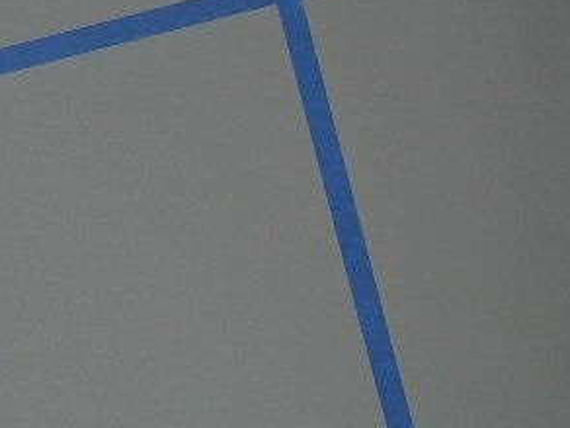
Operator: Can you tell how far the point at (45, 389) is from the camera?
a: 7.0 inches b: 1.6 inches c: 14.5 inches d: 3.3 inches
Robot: c
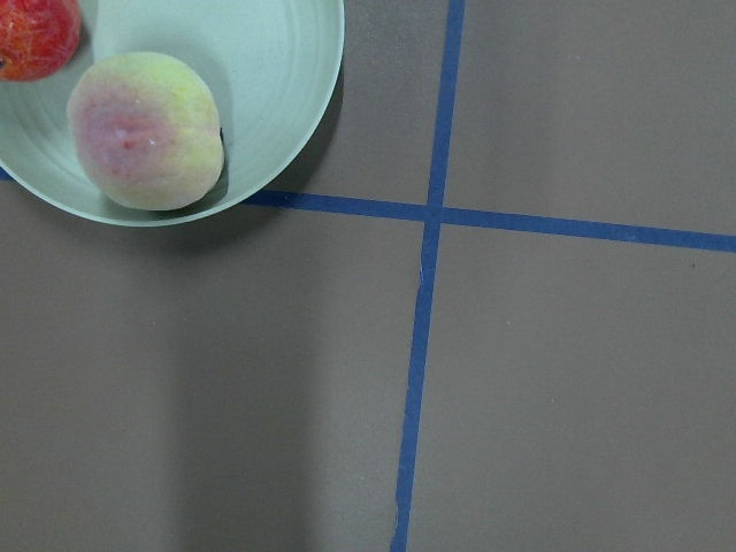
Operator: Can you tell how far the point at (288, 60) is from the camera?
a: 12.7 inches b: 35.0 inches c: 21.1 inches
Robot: a
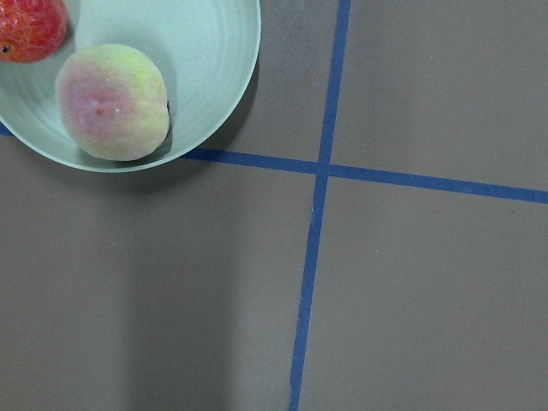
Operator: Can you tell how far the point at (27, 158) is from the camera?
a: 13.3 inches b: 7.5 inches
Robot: a
